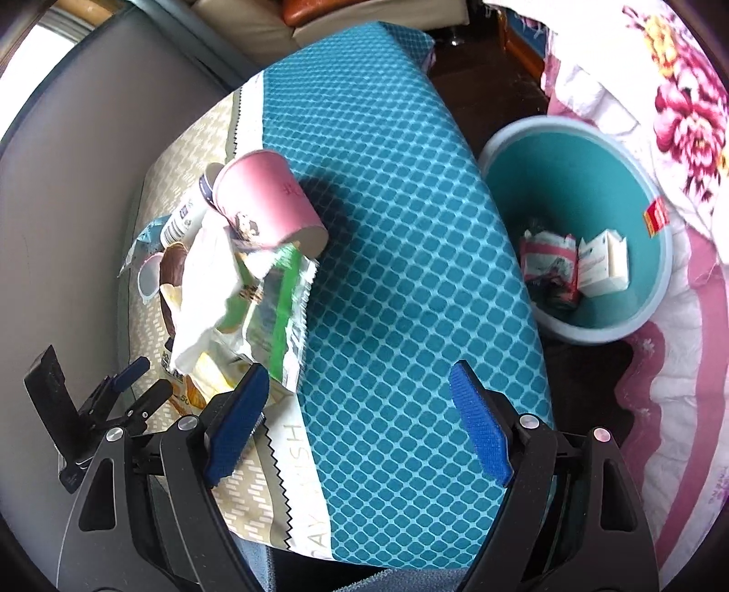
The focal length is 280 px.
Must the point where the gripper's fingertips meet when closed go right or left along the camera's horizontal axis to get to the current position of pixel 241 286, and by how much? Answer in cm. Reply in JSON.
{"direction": "left", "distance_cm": 6.8}

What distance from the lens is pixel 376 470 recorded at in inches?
6.83

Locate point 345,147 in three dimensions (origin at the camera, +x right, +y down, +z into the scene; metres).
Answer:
(-0.013, -0.132, 0.228)

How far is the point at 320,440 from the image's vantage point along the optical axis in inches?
7.59

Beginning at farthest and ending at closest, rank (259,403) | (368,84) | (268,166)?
(368,84) → (268,166) → (259,403)

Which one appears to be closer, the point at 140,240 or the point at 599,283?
the point at 599,283

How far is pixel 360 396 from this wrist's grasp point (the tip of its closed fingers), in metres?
0.07

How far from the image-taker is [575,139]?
207 mm

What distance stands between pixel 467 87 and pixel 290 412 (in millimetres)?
1055

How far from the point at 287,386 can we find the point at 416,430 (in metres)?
0.09

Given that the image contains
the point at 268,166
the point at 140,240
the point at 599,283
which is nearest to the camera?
the point at 268,166

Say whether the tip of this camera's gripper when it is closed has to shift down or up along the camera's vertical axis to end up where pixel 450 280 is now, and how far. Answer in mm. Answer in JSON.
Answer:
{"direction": "up", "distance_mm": 45}

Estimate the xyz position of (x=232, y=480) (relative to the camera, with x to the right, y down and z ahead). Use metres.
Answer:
(-0.131, 0.192, 0.220)

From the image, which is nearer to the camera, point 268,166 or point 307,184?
point 268,166

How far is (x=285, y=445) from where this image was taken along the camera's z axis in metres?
0.20

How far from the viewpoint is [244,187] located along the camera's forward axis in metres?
0.18

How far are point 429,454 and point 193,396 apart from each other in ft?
0.69

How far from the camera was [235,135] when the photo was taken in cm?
30.0

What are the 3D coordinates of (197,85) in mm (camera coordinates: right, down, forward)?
(-607, -777, 692)

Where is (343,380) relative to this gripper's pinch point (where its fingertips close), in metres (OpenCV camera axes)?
(-0.013, 0.025, 0.065)

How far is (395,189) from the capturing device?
0.20 meters

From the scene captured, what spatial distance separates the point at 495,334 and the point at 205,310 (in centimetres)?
18.2

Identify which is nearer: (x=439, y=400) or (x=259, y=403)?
(x=259, y=403)

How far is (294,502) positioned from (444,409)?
157 millimetres

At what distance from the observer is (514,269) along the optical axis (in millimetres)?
162

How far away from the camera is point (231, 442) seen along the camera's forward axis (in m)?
0.07

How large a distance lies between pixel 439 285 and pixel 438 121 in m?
0.14
